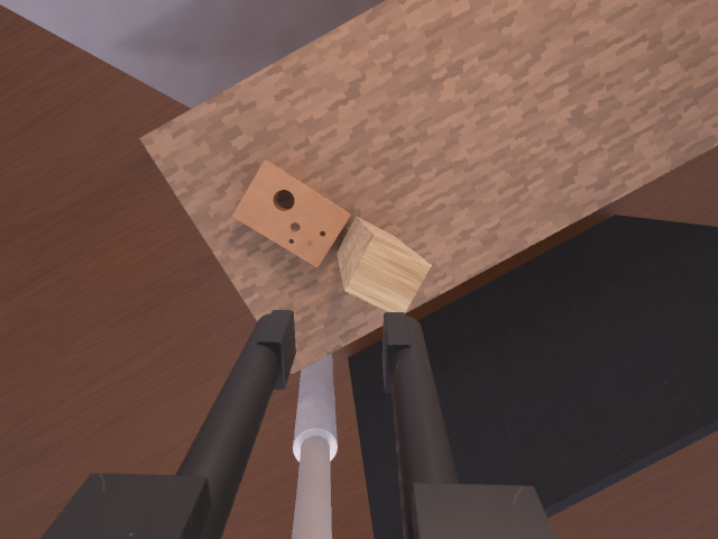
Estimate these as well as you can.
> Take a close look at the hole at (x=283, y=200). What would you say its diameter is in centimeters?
3
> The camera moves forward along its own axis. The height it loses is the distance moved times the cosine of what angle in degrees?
14
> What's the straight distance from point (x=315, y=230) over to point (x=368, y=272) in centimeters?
22
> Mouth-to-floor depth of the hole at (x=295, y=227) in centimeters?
1
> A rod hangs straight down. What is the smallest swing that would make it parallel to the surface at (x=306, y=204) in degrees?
90
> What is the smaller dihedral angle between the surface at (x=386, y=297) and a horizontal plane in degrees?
0
